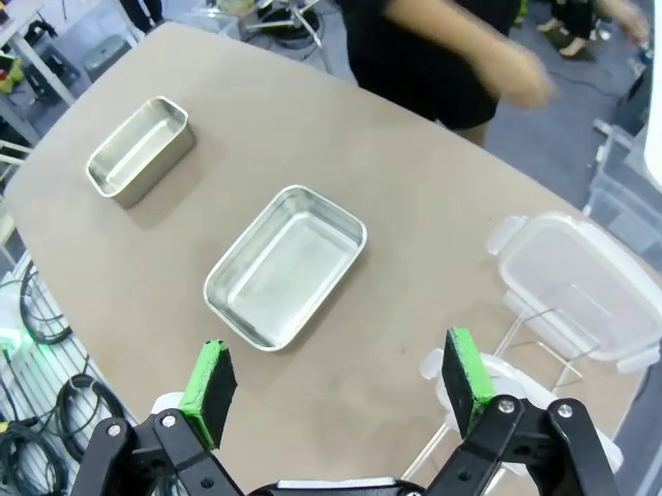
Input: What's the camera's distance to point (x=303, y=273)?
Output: It's about 0.473 metres away.
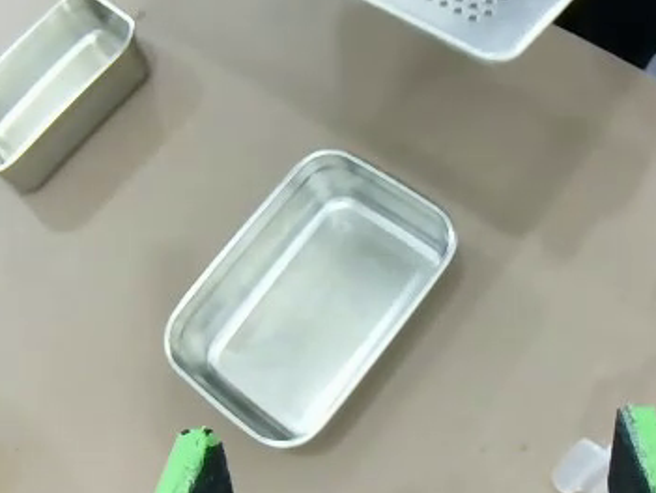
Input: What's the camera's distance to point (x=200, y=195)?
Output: It's about 0.542 metres away.
